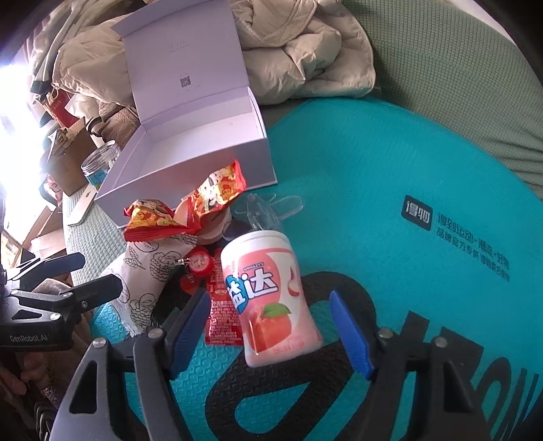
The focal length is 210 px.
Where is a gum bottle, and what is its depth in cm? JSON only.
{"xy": [271, 299], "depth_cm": 11.4}
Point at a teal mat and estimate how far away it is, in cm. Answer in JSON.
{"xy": [406, 169], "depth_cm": 22.1}
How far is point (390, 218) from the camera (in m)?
0.186
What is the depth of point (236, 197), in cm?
15.3
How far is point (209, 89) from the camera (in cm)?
29.8
